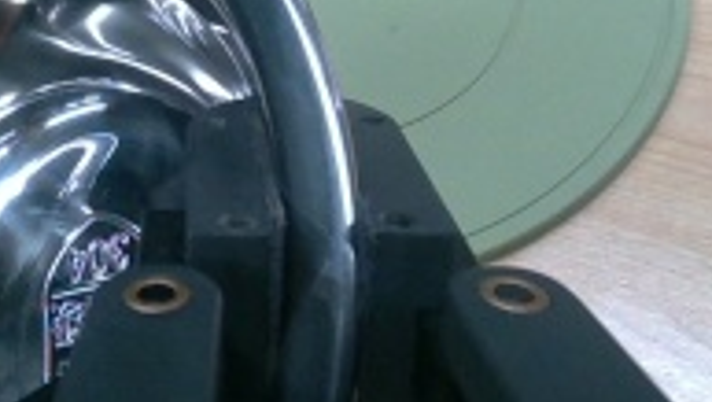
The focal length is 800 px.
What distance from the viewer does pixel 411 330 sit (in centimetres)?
8.3

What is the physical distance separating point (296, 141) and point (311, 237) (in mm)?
10

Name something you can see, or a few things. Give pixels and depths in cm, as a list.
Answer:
- green mat (496, 12): 21.6 cm

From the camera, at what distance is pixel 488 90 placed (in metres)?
0.20

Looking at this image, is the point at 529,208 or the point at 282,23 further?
the point at 529,208

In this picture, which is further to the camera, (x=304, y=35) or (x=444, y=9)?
(x=444, y=9)

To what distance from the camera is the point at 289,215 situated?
0.08 metres

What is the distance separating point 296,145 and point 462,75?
13.2cm

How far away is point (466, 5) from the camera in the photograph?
22.0 centimetres

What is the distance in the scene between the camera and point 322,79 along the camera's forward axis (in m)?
0.09

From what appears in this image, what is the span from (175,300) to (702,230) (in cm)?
14.0

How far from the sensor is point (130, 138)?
0.16 metres

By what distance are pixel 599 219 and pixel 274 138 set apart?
0.386 feet

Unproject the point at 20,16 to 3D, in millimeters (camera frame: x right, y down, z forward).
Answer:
(-71, -39, 159)

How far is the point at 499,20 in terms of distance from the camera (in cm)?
21.4

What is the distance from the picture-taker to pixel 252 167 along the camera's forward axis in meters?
0.09

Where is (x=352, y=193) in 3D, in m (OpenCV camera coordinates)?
(-0.001, -0.001, 0.084)

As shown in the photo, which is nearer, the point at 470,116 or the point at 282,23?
the point at 282,23
